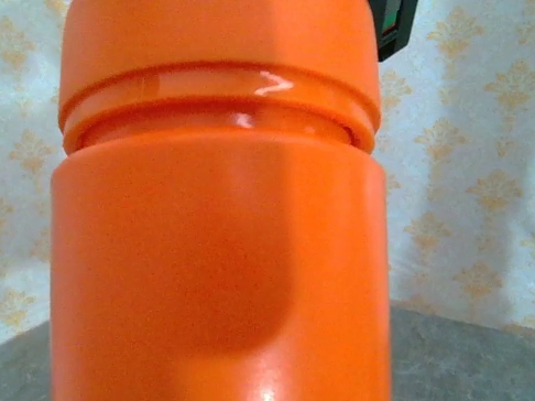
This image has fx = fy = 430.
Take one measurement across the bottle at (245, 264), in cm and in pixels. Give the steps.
Actual size ≈ 4.7 cm
Opposite edges: (51, 264), (386, 264)
Apparent size = 386 - 51 = 335 px
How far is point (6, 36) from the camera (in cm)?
49.5
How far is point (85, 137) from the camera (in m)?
0.060
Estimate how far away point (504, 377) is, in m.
0.446
